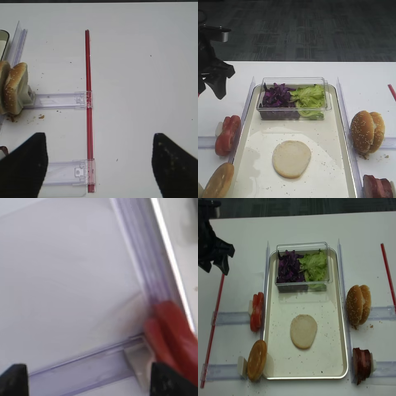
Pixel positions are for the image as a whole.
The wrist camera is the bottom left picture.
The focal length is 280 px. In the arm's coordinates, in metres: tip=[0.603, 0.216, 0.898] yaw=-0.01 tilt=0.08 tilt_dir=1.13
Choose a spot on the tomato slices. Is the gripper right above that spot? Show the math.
Tomato slices: at (179, 349)
Going straight down, the gripper lands at: (82, 310)
Gap right in the image ~ 0.059 m
Gap up in the image ~ -0.010 m
Image right, in the arm's axes = (cos(yaw), sin(yaw)) = (cos(-0.01), sin(-0.01)) = (1.000, -0.010)
Image up, in the arm's axes = (-sin(yaw), cos(yaw)) = (0.010, 1.000)
Move = gap right * image right + gap up * image up = 0.059 * (1.000, -0.010) + (-0.010) * (0.010, 1.000) = (0.059, -0.011) m
Goal = tip + move = (0.603, 0.216) + (0.059, -0.011) = (0.662, 0.205) m
Distance to move = sqrt(0.059**2 + (-0.011)**2) = 0.060 m
Lined up (within 0.02 m)? 0.060 >= 0.02, so no
